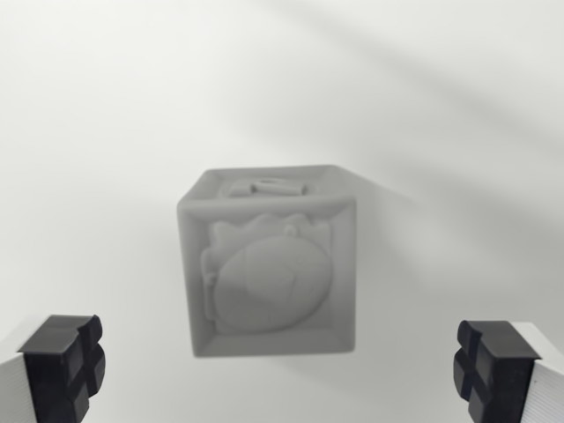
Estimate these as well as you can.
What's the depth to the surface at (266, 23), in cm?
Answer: The camera is 16.1 cm from the surface at (266, 23).
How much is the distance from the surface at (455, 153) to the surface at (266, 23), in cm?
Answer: That's roughly 8.7 cm.
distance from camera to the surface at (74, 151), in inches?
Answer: Depth: 6.8 in.
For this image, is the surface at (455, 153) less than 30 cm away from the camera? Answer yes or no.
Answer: Yes
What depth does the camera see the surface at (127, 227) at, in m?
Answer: 0.183 m from the camera.
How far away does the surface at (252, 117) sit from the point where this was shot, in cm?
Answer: Roughly 17.1 cm.
